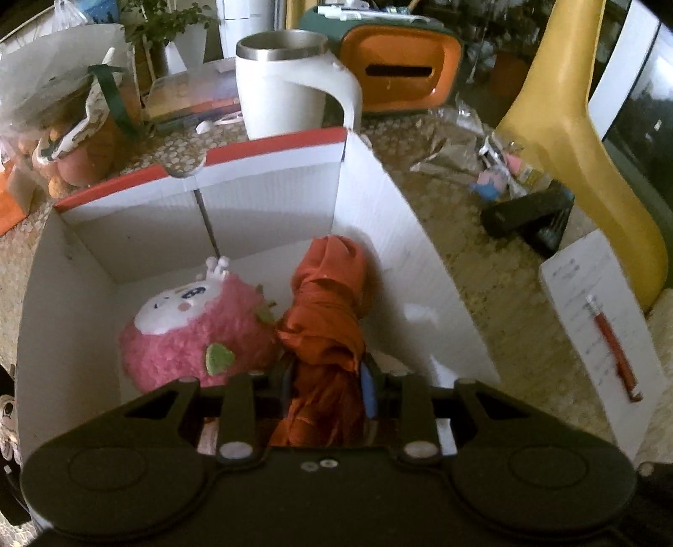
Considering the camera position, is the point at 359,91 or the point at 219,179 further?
the point at 359,91

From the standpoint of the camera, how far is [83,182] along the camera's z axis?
275 mm

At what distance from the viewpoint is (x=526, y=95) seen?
0.558m

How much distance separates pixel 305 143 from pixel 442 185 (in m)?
0.199

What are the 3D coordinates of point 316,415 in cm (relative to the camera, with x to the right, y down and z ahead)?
(-0.6, 5.5, 12.7)

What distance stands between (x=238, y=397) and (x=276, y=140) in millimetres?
153

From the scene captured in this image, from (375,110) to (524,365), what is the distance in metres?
0.334

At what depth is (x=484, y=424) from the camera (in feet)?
0.214

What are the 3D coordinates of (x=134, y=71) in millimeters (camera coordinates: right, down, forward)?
(-241, -263, 259)

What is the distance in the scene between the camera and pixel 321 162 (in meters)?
0.193

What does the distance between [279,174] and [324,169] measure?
0.097 ft

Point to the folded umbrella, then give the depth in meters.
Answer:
(325, 319), 0.142 meters

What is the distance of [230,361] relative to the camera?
0.427ft

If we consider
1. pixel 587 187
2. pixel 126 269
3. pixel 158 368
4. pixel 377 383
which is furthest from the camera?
pixel 587 187

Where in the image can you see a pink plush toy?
[197,331]

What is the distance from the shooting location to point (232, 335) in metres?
0.136

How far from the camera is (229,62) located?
1.183 ft

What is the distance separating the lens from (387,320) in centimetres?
19.8

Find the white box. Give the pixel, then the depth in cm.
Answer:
[420,260], 14.2 cm

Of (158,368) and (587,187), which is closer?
(158,368)
